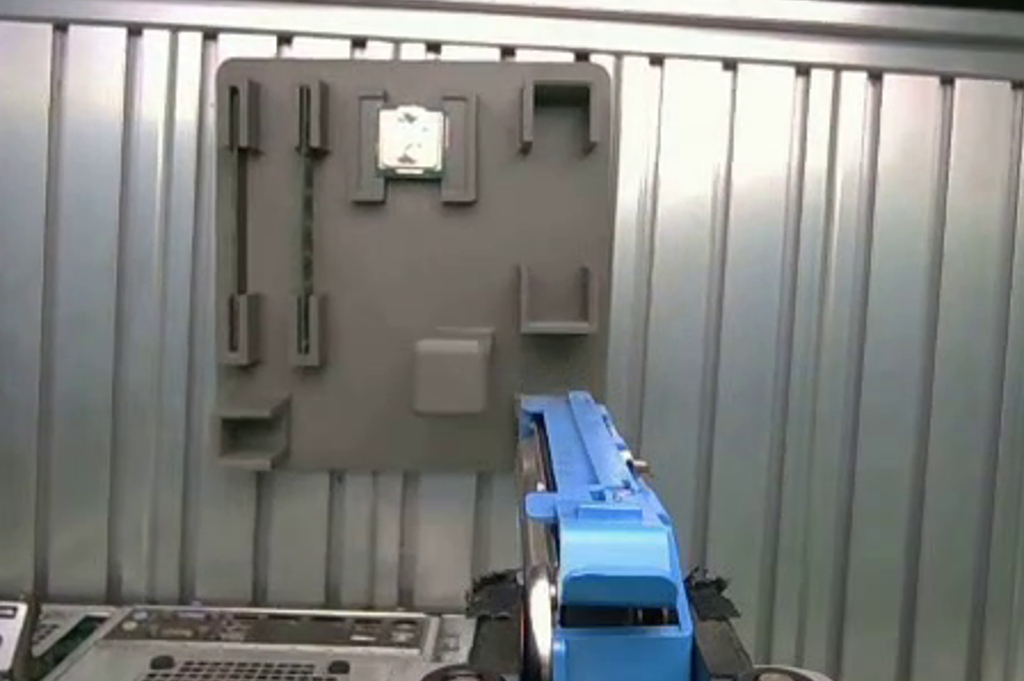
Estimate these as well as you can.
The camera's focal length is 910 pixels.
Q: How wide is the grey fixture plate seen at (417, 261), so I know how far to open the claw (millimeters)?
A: Approximately 206 millimeters.
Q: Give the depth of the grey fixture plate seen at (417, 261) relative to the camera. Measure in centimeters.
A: Approximately 47.5 centimeters.
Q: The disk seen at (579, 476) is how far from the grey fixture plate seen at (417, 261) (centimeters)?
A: 31.4 centimeters or so.
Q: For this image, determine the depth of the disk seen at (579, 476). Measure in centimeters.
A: That's 17.2 centimeters.
